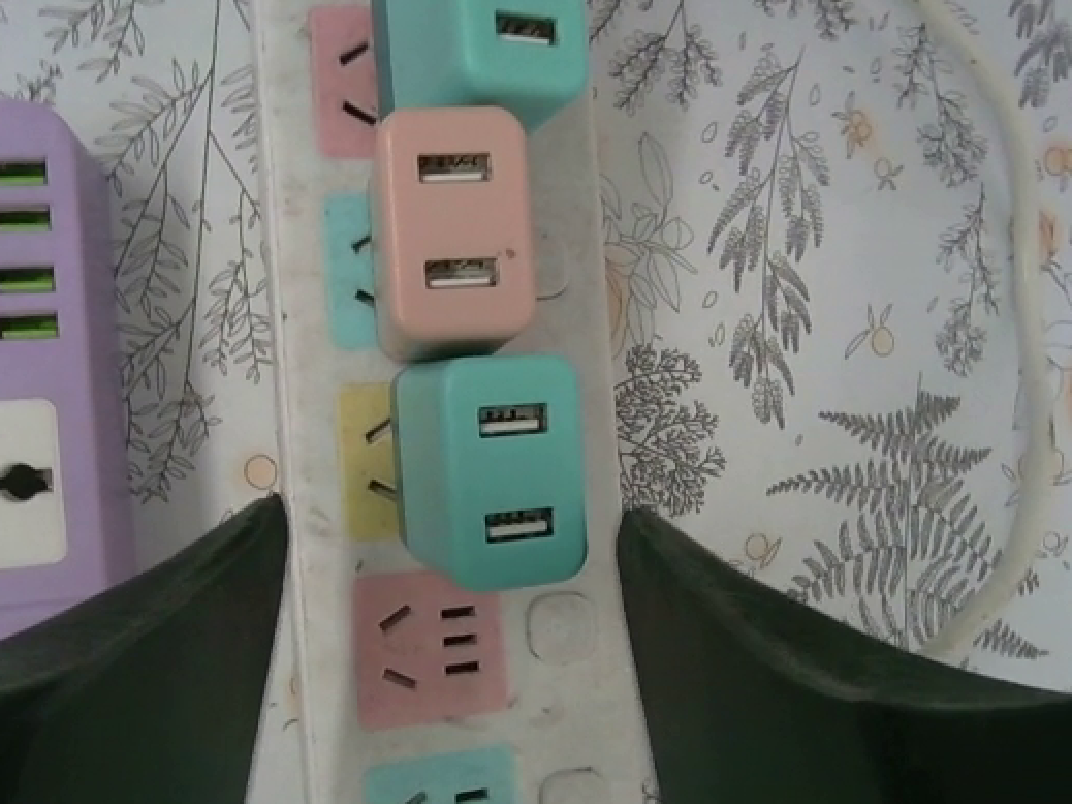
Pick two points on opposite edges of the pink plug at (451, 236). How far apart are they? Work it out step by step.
Actual size: about 4.0 cm
Opposite edges: (444, 108), (458, 343)
Apparent size = sqrt((458 - 444)^2 + (343 - 108)^2) = 235 px
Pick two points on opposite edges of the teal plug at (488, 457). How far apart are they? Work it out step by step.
Actual size: about 3.9 cm
Opposite edges: (482, 357), (496, 590)
Apparent size = sqrt((496 - 482)^2 + (590 - 357)^2) = 233 px
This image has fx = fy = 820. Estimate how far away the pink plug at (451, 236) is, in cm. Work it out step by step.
Depth = focal length * actual size / apparent size = 820 * 4.0 / 235 = 14.0 cm
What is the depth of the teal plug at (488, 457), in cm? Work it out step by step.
Depth = focal length * actual size / apparent size = 820 * 3.9 / 233 = 13.7 cm
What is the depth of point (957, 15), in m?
0.250
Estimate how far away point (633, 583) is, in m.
0.136
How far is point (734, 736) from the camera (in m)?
0.085
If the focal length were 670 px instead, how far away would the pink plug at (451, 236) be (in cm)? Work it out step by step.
Depth = focal length * actual size / apparent size = 670 * 4.0 / 235 = 11.4 cm
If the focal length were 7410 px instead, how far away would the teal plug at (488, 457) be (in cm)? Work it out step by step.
Depth = focal length * actual size / apparent size = 7410 * 3.9 / 233 = 124.0 cm
